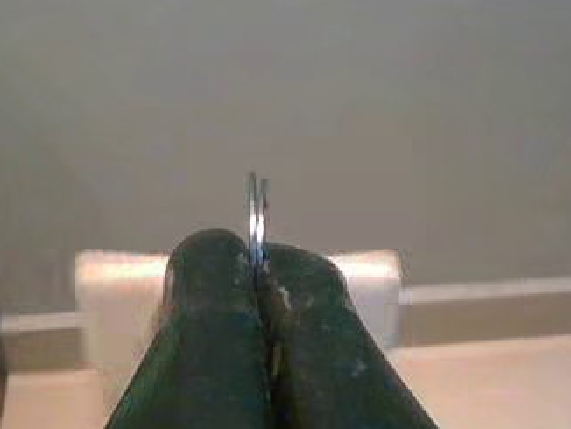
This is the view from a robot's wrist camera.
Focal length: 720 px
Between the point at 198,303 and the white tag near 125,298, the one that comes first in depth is the point at 198,303.
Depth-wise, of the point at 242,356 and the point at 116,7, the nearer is the point at 242,356.
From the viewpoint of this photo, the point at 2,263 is 73.3 cm away.
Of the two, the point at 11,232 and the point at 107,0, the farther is the point at 11,232.
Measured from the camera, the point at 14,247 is 72.0 cm away.
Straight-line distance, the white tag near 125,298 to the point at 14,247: 66.7 cm.
